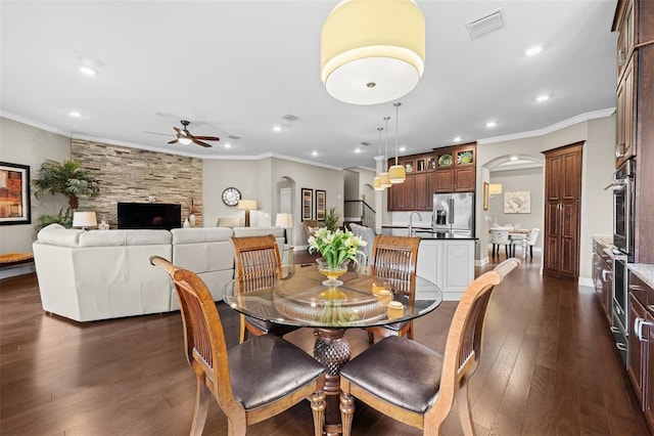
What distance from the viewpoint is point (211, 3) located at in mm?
2199

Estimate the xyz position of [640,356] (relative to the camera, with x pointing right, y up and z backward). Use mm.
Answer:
(1886, -834, -1623)

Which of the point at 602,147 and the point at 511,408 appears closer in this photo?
the point at 511,408

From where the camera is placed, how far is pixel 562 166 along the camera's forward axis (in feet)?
16.3

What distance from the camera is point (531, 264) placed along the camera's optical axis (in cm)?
646

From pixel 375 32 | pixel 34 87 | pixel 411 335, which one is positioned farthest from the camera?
pixel 34 87

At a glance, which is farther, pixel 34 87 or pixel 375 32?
pixel 34 87

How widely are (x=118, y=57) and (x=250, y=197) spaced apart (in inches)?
206

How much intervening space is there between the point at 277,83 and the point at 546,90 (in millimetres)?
3607

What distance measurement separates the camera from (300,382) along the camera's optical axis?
4.00ft

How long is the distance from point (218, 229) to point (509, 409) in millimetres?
3312

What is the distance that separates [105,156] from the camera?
252 inches

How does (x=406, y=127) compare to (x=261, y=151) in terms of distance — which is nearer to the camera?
(x=406, y=127)

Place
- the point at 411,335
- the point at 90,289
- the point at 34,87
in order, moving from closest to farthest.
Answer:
the point at 411,335
the point at 90,289
the point at 34,87

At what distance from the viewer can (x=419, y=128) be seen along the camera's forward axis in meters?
5.29

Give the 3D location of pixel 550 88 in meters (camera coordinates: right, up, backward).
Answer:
(2.96, 1.72, -3.58)

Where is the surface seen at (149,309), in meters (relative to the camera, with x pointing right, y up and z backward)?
(-2.03, -1.05, -3.09)

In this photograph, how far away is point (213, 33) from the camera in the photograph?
2.56m

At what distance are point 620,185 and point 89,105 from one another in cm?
678

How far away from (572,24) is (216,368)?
371 centimetres

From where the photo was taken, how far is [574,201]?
474 cm

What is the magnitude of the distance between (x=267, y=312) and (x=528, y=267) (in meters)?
6.77

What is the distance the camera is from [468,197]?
246 inches
